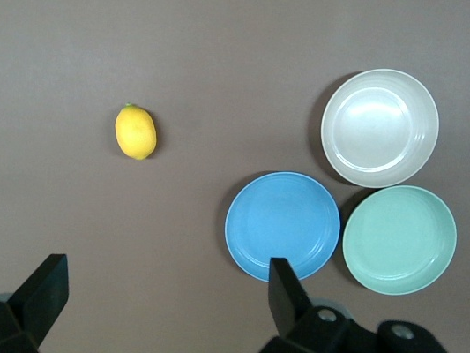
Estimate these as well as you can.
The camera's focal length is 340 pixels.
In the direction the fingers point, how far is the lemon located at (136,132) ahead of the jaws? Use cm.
Approx. 37.1cm

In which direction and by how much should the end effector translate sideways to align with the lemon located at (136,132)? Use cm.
Left: 7.4cm

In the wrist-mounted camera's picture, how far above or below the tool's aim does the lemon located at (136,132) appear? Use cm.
Up: 4.9cm

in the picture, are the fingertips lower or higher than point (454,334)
Higher

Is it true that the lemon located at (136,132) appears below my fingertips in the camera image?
No

